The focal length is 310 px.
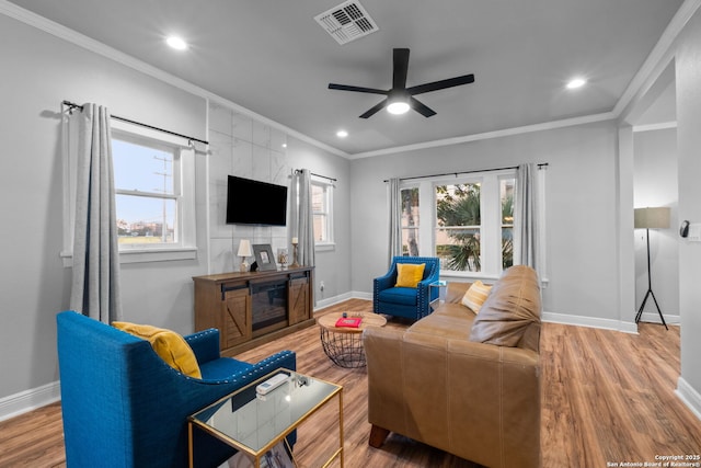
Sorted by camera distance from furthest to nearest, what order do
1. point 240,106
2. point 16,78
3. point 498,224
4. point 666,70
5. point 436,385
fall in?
1. point 498,224
2. point 240,106
3. point 666,70
4. point 16,78
5. point 436,385

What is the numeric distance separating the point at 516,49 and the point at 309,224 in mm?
3263

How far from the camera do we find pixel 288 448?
1.43m

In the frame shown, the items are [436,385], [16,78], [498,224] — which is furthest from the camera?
[498,224]

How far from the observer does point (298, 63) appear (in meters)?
2.89

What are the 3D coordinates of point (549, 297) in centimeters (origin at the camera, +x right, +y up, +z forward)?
(284, -91, 436)

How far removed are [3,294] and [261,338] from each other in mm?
2108

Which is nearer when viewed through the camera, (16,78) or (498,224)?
(16,78)

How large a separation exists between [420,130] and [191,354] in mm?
4325

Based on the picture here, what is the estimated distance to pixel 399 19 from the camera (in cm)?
230

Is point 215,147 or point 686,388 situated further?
point 215,147

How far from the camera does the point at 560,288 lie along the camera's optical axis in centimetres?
430

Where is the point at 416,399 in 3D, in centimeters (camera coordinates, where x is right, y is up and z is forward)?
(35, -89, 164)

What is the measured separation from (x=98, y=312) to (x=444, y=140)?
4969 mm

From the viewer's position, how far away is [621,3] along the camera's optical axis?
216cm

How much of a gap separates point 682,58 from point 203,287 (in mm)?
4568

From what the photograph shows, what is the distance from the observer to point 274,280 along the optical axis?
12.4ft

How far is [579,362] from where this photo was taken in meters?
3.01

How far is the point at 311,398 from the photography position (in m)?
1.34

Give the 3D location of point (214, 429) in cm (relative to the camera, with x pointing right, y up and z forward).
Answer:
(-51, -72, 113)

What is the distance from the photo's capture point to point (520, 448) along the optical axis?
55.0 inches

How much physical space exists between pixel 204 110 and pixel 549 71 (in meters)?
3.66
